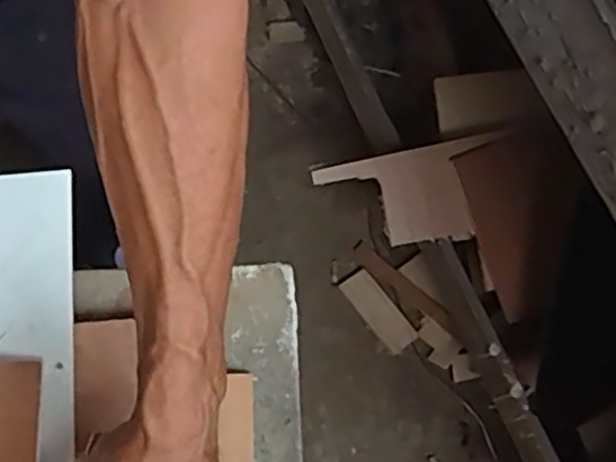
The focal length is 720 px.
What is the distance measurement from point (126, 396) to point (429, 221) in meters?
0.596

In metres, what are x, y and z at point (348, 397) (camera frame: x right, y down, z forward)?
(0.060, 0.253, 1.090)

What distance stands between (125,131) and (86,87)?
1.03 inches

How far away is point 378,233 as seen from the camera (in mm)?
1183

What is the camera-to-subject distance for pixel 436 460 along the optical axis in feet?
3.571

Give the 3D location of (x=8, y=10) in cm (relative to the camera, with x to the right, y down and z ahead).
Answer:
(-22.3, -16.4, 52.1)

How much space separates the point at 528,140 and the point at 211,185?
2.632 ft

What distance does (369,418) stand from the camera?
108.6 cm

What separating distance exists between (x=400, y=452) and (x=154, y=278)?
858mm

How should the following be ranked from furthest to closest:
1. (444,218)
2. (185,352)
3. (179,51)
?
(444,218) > (185,352) > (179,51)

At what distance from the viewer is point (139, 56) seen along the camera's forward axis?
0.275m

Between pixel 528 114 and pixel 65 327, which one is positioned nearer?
pixel 65 327

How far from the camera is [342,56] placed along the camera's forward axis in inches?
42.93

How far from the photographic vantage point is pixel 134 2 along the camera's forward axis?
271 mm

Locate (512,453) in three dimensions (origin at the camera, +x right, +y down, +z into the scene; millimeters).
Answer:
(303, 331, 1085)

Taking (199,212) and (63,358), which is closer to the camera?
(199,212)

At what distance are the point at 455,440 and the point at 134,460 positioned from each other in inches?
33.98

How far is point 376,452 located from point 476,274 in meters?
0.305

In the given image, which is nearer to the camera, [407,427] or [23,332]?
[23,332]

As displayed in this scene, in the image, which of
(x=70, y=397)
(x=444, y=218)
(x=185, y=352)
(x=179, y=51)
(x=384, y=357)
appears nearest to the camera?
(x=179, y=51)

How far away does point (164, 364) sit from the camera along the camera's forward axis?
0.318 meters

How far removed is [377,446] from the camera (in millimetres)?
1078

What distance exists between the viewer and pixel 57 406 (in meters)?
0.491
